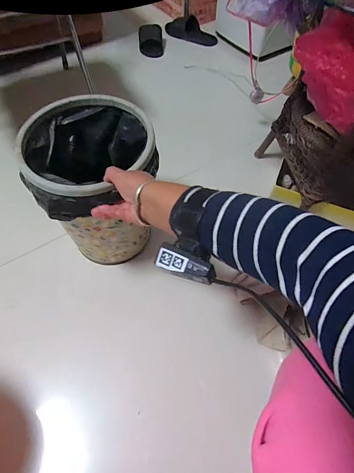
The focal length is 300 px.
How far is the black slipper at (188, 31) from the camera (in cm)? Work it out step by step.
Edge pixels: (165, 25), (217, 40)
Actual size across the line of sight ≈ 24.6 cm
Apparent size = √((217 − 165)² + (40 − 25)²) = 54 px
Depth = focal length × actual size ÷ apparent size = 300 × 24.6 ÷ 54 = 136.7 cm
